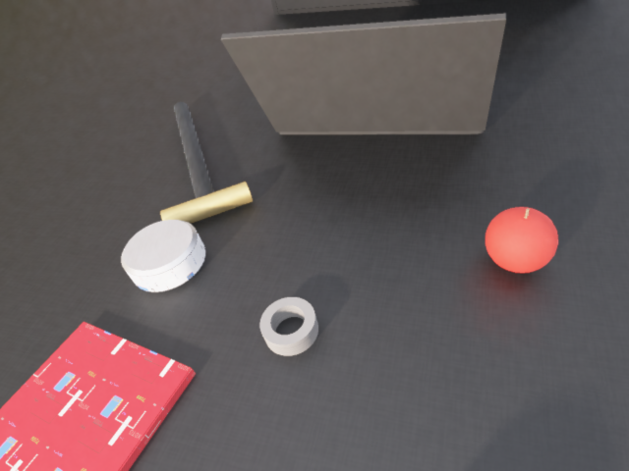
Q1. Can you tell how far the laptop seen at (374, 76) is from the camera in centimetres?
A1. 50.1 cm

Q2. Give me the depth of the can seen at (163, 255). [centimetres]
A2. 45.8 cm

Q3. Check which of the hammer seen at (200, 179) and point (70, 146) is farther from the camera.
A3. Point (70, 146)

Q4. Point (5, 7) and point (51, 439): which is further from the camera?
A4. Point (5, 7)

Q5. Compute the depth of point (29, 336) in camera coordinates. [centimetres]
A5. 45.8 cm

